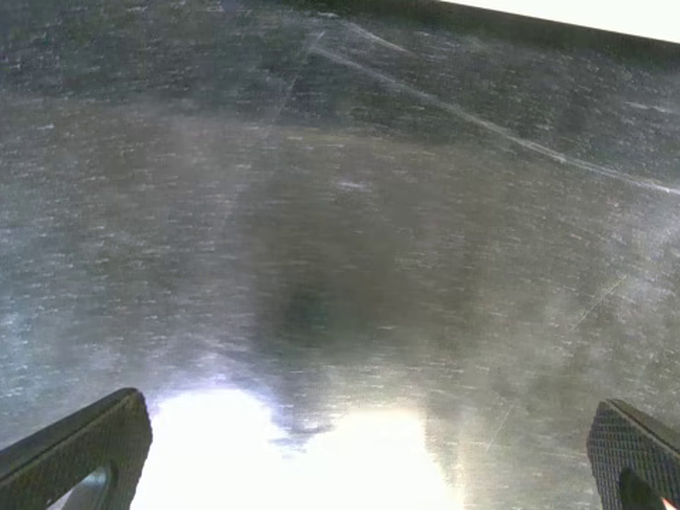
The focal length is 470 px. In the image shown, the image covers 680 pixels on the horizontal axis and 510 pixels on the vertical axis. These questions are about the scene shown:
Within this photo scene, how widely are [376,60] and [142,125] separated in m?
0.125

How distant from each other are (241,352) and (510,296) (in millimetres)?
143

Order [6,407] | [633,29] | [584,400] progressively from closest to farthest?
[633,29] < [6,407] < [584,400]

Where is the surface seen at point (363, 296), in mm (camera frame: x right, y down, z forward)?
(12, 21, 238)

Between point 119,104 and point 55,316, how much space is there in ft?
0.348

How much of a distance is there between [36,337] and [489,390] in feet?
0.719

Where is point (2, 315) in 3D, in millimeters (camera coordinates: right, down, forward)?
(-152, 27, 217)

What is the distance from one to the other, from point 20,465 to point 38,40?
23.9 cm

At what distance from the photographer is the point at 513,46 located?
0.257m

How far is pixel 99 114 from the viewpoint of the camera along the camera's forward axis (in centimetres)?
23.4

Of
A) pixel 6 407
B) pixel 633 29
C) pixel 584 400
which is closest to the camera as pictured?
pixel 633 29

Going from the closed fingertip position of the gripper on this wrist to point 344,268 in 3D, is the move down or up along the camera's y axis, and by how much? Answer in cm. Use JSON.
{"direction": "up", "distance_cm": 2.5}

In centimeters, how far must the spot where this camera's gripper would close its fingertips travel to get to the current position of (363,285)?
14.1

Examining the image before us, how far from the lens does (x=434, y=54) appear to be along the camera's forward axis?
254 mm

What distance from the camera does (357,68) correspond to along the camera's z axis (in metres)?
0.250

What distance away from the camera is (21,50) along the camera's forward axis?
9.26 inches

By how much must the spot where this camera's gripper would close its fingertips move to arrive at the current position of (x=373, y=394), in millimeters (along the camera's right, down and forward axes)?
(10, 38, 132)

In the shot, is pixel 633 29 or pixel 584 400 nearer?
pixel 633 29

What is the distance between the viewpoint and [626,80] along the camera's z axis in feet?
0.864

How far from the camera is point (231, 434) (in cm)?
22.1

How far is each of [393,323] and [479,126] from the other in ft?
0.393

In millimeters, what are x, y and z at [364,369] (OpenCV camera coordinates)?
(13, 57, 232)

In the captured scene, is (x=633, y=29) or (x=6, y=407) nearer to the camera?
(x=633, y=29)

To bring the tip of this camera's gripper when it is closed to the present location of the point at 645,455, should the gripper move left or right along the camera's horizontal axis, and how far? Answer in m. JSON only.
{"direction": "right", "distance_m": 0.045}

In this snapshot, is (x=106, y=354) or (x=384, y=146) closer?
(x=106, y=354)

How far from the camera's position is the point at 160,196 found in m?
0.232

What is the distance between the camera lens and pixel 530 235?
0.825ft
